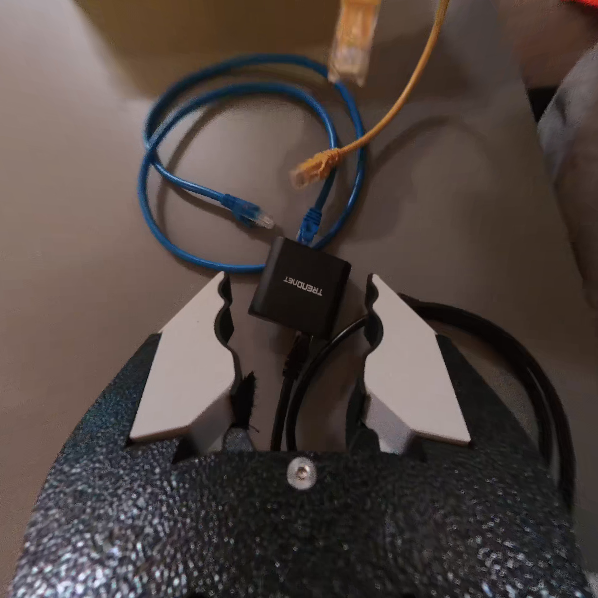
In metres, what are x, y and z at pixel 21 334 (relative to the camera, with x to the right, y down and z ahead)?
(-0.210, 0.027, 0.190)

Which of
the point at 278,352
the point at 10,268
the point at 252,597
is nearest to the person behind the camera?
the point at 252,597

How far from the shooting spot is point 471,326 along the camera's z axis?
0.16 metres

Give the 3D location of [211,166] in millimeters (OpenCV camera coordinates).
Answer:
(-69, -103, 196)

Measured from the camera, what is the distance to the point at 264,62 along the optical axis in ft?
0.66

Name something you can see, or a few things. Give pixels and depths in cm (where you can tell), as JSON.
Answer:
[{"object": "small black switch", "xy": [299, 286], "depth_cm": 15.3}, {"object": "table", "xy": [453, 226], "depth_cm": 17.6}, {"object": "black power cable", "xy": [492, 329]}]

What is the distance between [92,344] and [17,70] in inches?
10.08

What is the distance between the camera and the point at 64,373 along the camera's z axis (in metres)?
0.18

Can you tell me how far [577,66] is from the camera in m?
0.20

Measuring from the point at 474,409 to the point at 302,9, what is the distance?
1.000 ft

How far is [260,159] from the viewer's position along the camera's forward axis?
193 millimetres

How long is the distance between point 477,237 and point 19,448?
1.168ft

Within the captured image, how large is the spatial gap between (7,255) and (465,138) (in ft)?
1.19

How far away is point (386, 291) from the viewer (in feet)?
0.37

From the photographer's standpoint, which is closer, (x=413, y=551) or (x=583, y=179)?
(x=413, y=551)

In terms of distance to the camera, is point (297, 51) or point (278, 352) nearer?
point (278, 352)

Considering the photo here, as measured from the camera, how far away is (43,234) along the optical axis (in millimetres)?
199

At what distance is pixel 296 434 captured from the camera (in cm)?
16.7
